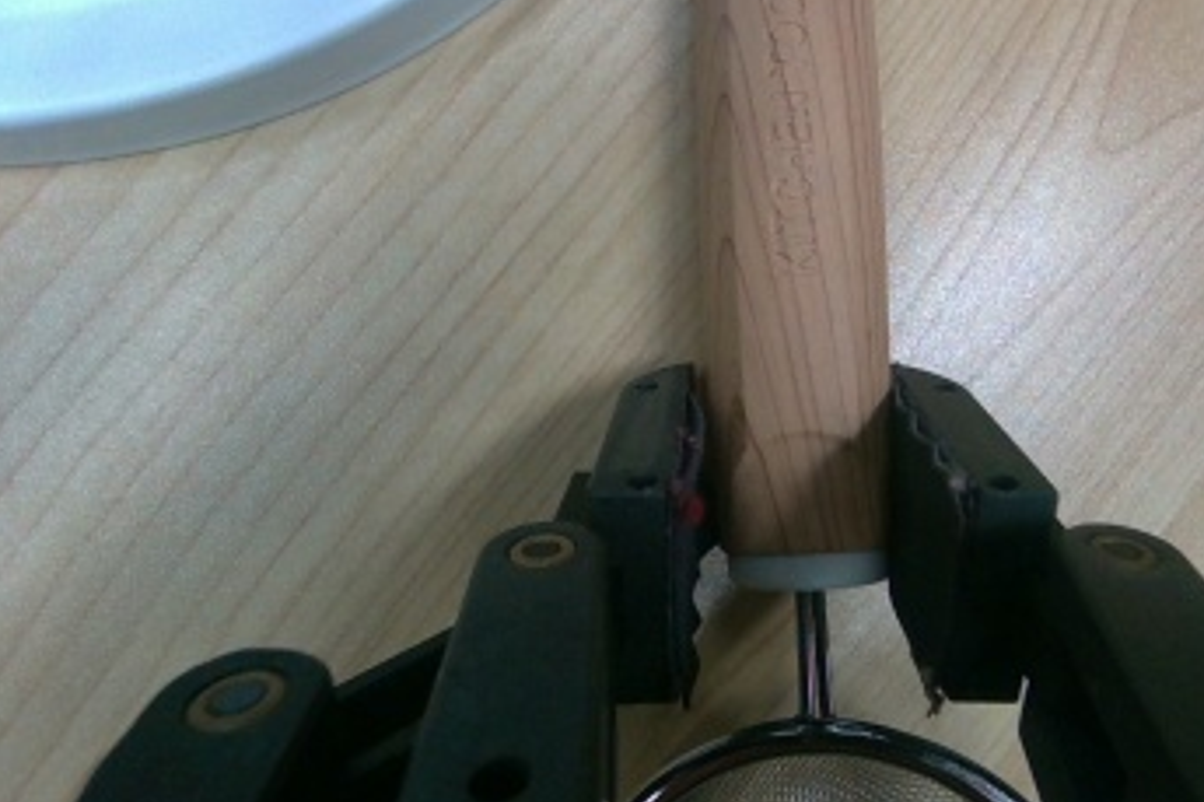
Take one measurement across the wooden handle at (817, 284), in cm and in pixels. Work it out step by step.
Real span ≈ 2.0 cm
Endpoints: (709, 288), (887, 283)
Span in pixels = sqrt((887 - 709)^2 + (288 - 283)^2) = 178 px
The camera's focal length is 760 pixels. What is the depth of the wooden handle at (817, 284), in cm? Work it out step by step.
Depth = focal length * real span / span in pixels = 760 * 2.0 / 178 = 8.5 cm
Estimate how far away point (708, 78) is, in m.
0.087
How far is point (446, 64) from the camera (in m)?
0.105
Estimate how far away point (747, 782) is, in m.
0.087
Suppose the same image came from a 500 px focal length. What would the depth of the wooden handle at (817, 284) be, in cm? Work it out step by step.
Depth = focal length * real span / span in pixels = 500 * 2.0 / 178 = 5.6 cm
